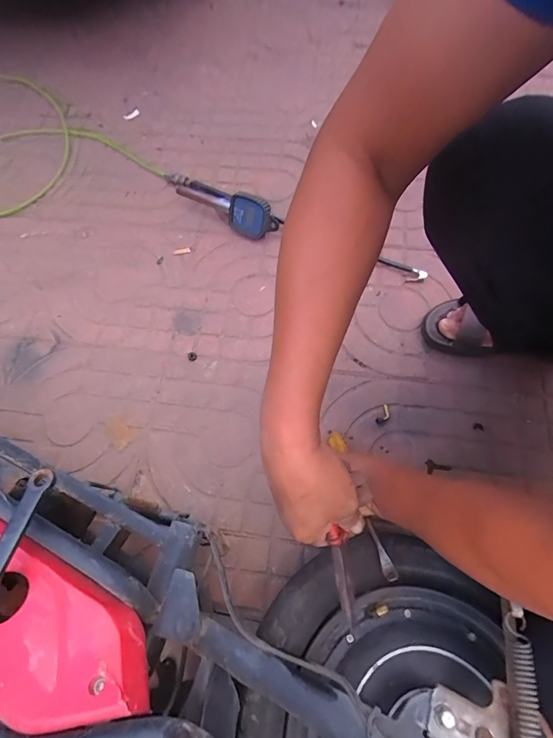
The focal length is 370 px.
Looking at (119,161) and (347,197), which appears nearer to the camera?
(347,197)

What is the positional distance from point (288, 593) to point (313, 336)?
11.95 inches

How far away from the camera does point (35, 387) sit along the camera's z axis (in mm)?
700

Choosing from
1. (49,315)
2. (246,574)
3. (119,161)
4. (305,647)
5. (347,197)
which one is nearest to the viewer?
(347,197)

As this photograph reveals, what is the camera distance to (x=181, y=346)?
727mm

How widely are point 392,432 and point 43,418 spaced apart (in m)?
0.638

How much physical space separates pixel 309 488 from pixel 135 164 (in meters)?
0.975

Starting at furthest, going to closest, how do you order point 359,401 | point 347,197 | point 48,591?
point 359,401
point 48,591
point 347,197

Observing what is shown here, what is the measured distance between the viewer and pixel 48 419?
0.678 m

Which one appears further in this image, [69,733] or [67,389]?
[67,389]

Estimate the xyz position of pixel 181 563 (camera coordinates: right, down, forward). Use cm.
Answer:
(-11.2, 22.8, 43.0)

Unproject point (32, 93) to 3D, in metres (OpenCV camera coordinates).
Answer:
(-0.732, -0.828, 1.099)

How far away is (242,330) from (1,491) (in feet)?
1.512

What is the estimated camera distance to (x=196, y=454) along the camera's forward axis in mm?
646

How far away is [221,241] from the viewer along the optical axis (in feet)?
2.694

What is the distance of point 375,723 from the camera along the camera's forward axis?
0.959 feet

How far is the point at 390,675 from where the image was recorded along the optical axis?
35.7 cm

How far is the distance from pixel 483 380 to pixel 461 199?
1.328 ft

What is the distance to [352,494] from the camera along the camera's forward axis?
1.002ft

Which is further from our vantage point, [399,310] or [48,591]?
[399,310]

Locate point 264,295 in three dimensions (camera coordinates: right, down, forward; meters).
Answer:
(-0.024, -0.152, 0.764)

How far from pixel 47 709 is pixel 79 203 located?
0.938 meters

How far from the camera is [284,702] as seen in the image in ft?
1.042
